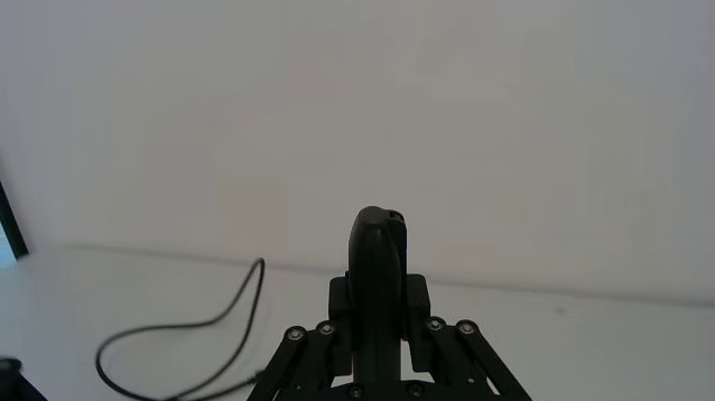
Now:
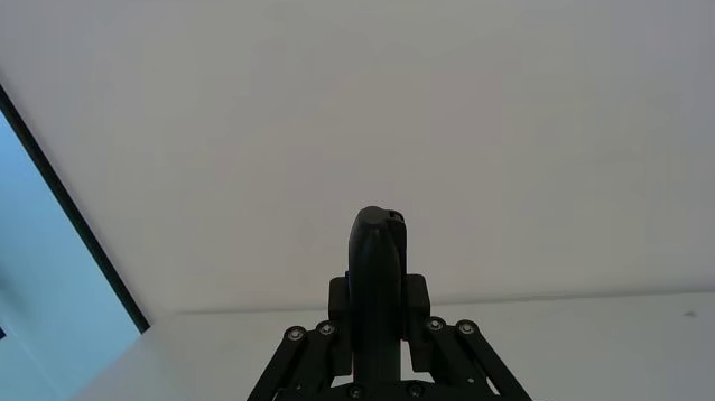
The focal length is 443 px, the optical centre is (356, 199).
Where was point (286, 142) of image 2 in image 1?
[220, 51]
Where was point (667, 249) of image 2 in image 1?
[549, 237]
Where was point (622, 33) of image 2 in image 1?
[558, 23]
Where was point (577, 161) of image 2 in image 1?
[493, 137]
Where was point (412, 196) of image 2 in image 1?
[336, 138]
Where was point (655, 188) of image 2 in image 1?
[552, 178]
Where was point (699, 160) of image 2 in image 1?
[593, 160]
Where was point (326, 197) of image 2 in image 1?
[249, 120]
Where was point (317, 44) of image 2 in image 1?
out of view
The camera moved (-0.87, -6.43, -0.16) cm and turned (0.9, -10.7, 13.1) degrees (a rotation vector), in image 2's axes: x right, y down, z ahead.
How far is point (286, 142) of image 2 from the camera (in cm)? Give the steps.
Match in image 1: (220, 51)
Lens distortion: small
With the camera's turn undone = (220, 51) rotated by (-0.9, 10.7, -13.1) degrees = (279, 89)
Disparity in y = 89 - 142 = -53 px
Pixels from centre = 89 - 199 = -110 px
Depth = (focal length * move down - pixels from centre * move ahead) / disparity = (443 * (-6.43) - (-110) * (-0.16)) / (-53) = (-2848.49 - 17.6) / (-53) = -2866.09 / (-53) = 54.1 cm
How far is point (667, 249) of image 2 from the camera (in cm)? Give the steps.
Match in image 1: (549, 237)
Lens distortion: small
With the camera's turn undone = (549, 237) rotated by (-0.9, 10.7, -13.1) degrees = (662, 189)
Disparity in y = 189 - 249 = -60 px
Pixels from centre = 189 - 199 = -10 px
Depth = (focal length * move down - pixels from centre * move ahead) / disparity = (443 * (-6.43) - (-10) * (-0.16)) / (-60) = (-2848.49 - 1.6) / (-60) = -2850.09 / (-60) = 47.5 cm
